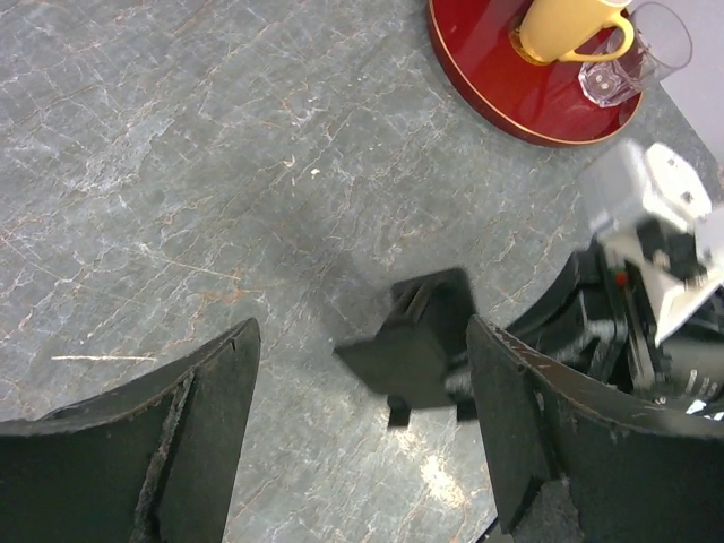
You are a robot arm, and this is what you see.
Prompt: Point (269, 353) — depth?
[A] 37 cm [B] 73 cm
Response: [A]

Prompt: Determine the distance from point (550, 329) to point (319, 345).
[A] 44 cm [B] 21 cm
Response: [B]

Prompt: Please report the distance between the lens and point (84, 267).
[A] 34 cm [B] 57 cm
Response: [A]

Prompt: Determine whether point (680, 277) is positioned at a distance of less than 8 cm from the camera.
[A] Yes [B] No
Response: [B]

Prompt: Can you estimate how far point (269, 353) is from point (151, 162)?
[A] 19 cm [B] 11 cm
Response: [A]

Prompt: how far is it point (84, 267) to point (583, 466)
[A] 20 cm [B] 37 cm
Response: [B]

